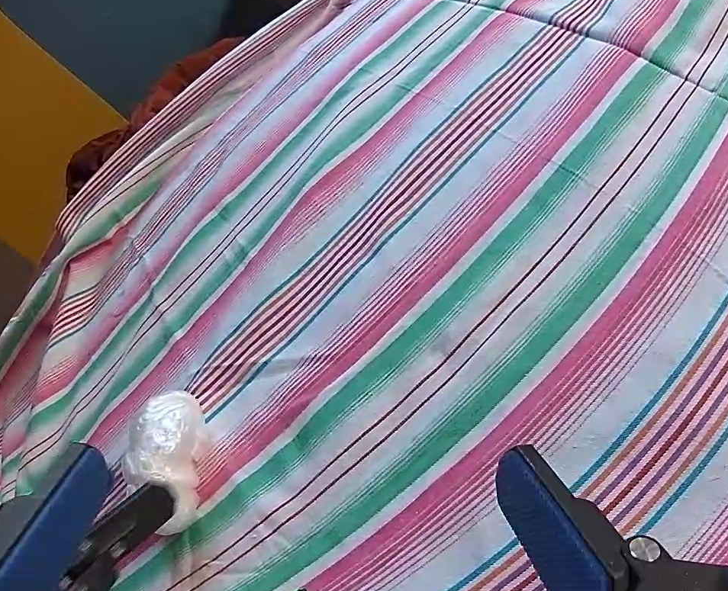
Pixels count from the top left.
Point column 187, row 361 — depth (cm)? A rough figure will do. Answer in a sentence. Point column 187, row 361 lies at roughly 27 centimetres from the camera.
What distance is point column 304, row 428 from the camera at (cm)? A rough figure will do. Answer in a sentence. Point column 304, row 428 sits 21 centimetres from the camera.
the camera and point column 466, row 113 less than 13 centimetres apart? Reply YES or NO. NO
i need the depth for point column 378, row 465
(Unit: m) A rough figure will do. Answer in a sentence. The estimated depth of point column 378, row 465 from the camera is 0.19 metres.
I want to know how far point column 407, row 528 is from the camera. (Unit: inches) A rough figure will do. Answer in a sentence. In camera coordinates, point column 407, row 528 has a depth of 7 inches.
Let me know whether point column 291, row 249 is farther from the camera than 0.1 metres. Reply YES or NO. YES
